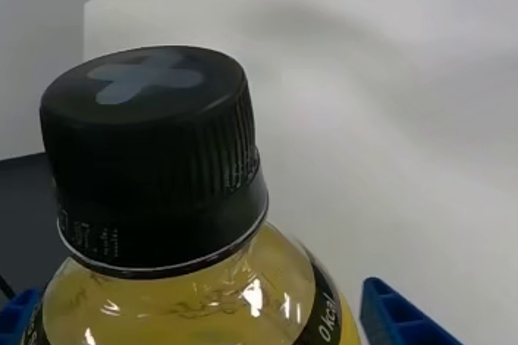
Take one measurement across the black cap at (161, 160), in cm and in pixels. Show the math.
Physical span ≈ 2.8 cm
Opposite edges: (55, 179), (254, 144)
Span in pixels = √((254 - 55)² + (179 - 144)²) = 202 px
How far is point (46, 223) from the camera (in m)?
1.655
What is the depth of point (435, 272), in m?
0.327
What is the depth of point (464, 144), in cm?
44.7
